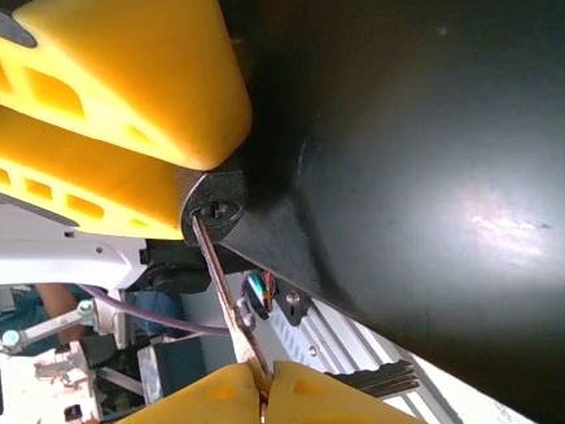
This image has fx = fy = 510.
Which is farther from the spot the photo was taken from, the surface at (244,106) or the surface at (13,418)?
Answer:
The surface at (13,418).
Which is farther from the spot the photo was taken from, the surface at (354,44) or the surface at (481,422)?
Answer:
The surface at (481,422).
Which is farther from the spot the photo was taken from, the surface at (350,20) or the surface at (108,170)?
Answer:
The surface at (108,170).
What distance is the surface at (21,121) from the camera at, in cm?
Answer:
Roughly 11.4 cm.
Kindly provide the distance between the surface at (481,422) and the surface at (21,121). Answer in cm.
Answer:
Roughly 29.4 cm.
